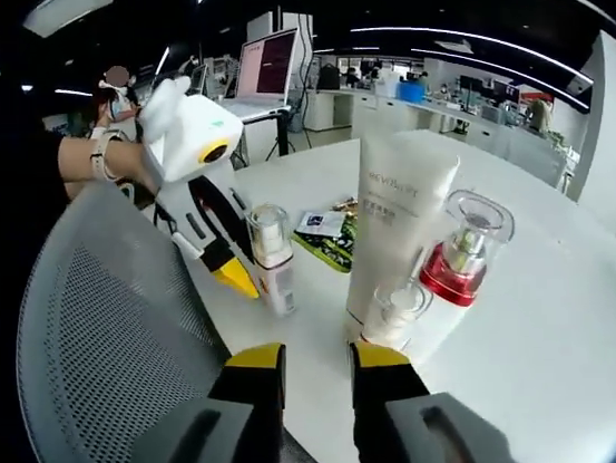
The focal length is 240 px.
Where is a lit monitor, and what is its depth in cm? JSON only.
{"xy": [264, 67], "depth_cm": 55.3}
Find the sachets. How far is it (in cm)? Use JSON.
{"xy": [326, 231], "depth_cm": 33.9}
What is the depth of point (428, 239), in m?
0.120
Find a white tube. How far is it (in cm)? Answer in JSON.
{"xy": [396, 229], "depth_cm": 12.9}
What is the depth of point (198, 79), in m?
1.045
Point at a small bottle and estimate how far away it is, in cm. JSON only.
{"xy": [272, 257], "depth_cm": 17.2}
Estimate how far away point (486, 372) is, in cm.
16.6
